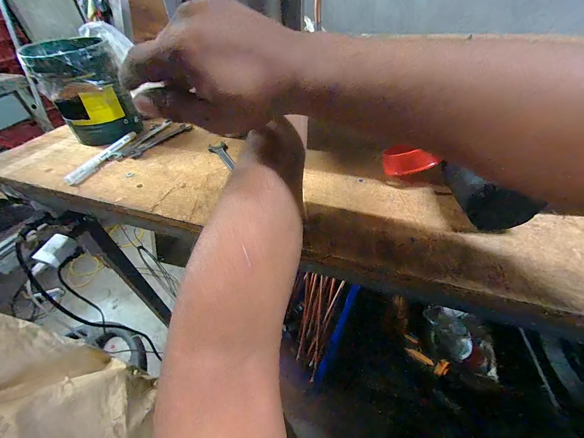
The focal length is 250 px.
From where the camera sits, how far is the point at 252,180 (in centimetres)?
20.7

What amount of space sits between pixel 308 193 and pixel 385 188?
3.71 inches

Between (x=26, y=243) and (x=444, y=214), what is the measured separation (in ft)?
2.072

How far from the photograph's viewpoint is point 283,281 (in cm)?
20.5

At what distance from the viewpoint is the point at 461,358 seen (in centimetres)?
65.4

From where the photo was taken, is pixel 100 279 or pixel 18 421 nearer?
pixel 18 421

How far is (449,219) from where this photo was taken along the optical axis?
10.46 inches

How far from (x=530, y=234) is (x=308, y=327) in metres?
0.555

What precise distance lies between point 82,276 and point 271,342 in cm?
123.4

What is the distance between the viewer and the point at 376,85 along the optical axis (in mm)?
174

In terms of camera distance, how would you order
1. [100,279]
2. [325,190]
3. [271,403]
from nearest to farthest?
[271,403], [325,190], [100,279]

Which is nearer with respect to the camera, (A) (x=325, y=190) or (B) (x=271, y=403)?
(B) (x=271, y=403)

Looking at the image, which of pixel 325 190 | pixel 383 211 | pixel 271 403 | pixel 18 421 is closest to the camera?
pixel 271 403

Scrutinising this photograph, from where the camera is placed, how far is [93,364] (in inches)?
26.88

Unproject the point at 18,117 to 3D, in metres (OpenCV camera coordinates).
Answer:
(-1.142, -0.424, 1.050)

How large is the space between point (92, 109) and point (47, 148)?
0.388ft

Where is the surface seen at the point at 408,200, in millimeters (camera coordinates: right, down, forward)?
(135, -21, 290)

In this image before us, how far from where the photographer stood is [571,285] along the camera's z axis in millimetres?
207

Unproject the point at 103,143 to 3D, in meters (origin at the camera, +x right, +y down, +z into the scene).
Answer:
(-0.313, -0.125, 0.418)

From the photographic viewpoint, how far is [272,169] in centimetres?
21.3

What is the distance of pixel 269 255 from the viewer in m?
0.193

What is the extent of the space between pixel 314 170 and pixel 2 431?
74.4 centimetres

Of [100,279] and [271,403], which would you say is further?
[100,279]
